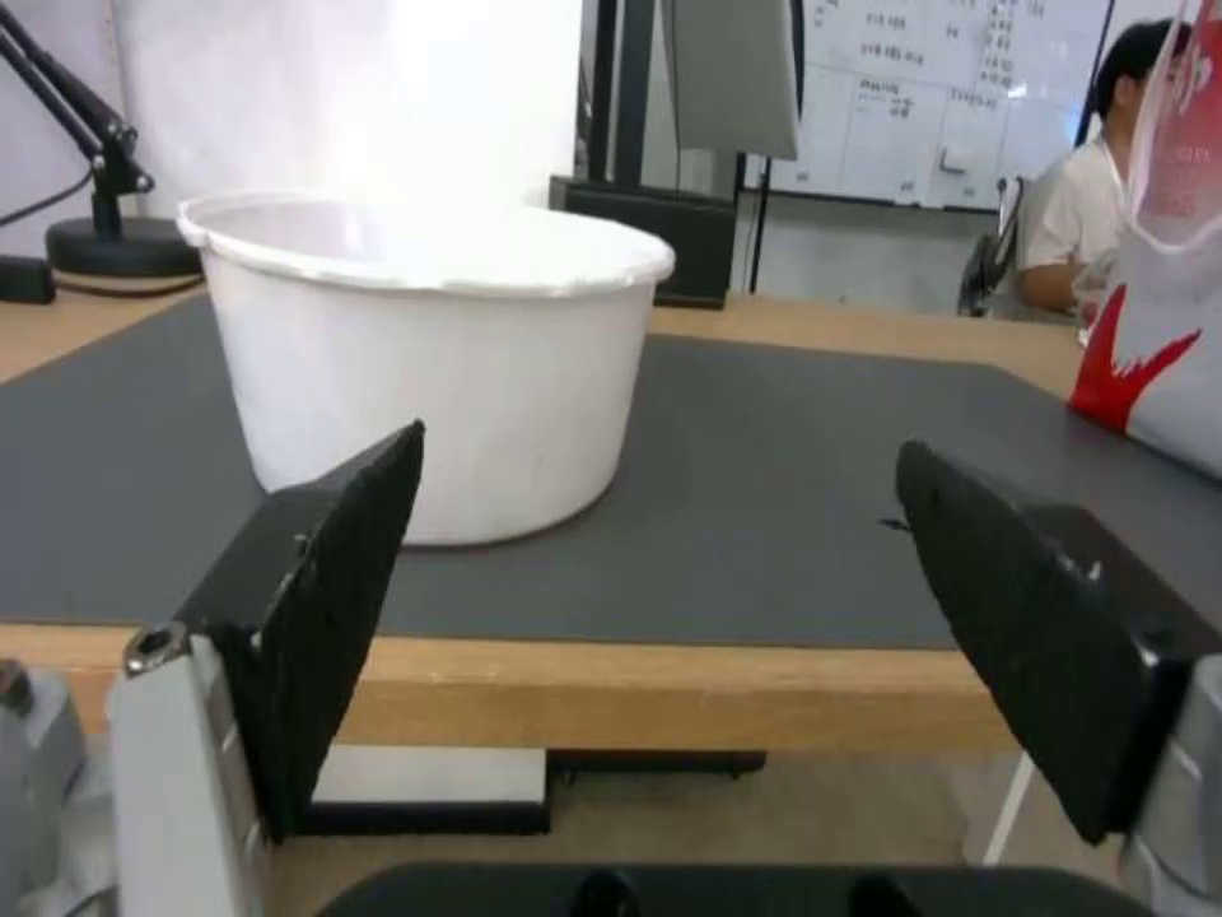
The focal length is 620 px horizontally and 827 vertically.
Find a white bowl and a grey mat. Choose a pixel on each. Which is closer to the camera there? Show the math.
White bowl: pixel (434, 357), depth ≈ 23.1 cm
Grey mat: pixel (764, 484), depth ≈ 35.9 cm
Comparison: 23.1 < 35.9
Answer: white bowl
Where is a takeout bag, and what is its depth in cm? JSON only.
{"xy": [1165, 320], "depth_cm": 44.1}
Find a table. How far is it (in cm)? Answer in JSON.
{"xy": [663, 693], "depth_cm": 23.3}
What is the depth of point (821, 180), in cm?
286.5
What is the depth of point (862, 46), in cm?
274.3
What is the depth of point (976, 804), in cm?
132.8
